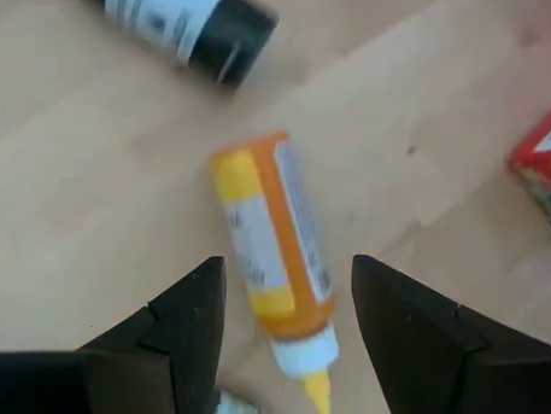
Query: A pointer held at the orange squeeze bottle at 275,251 should indicate the dark bottle at 177,13. Which way in the image does it aim horizontally, right or left?
[a] right
[b] left
Result: b
Query: If pixel rows were numbered from the bottom of the photo upward, which of the dark bottle at 177,13 or the orange squeeze bottle at 275,251 would sit on a lower-numbered row?
[a] the dark bottle
[b] the orange squeeze bottle
Result: b
Query: Is the pixel column number of the dark bottle at 177,13 higher than that of the image's centre column?
[a] yes
[b] no
Result: b
